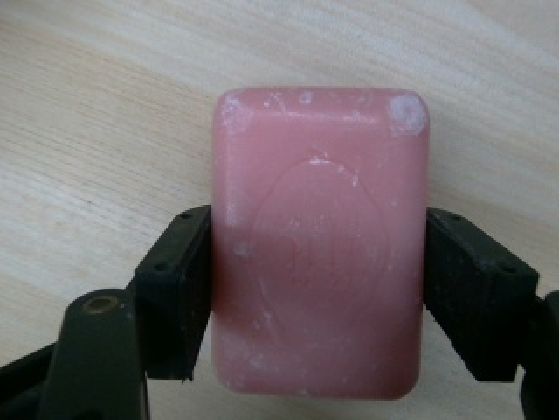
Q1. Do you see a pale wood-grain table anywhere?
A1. Yes

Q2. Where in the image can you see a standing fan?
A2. I can't find the standing fan in this picture.

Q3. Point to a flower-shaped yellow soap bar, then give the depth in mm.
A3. There isn't a flower-shaped yellow soap bar in this view.

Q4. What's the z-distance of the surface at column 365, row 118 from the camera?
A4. The distance from the camera to the surface at column 365, row 118 is 75 millimeters.

